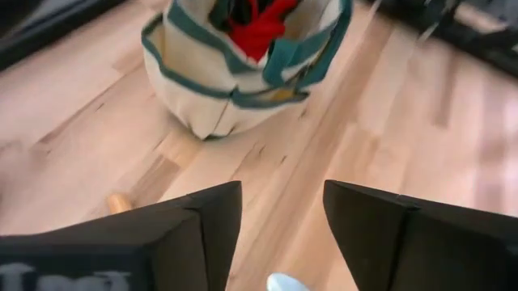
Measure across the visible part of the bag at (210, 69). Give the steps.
Physical size ~ 15.5 cm
Endpoints: (146, 69), (326, 69)
Size in pixels = 326 - 146 = 180 px
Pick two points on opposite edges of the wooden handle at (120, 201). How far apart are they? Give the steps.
Physical size ~ 1.7 cm
Endpoints: (109, 205), (128, 200)
Size in pixels = sqrt((128 - 109)**2 + (205 - 200)**2) = 20 px
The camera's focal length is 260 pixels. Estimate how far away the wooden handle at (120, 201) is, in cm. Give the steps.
Depth = focal length * physical size / size in pixels = 260 * 1.7 / 20 = 22.1 cm
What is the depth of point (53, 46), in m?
0.31
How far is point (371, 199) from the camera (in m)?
0.08
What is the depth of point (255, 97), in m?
0.21
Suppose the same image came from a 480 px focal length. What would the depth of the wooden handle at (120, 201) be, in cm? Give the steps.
Depth = focal length * physical size / size in pixels = 480 * 1.7 / 20 = 40.8 cm
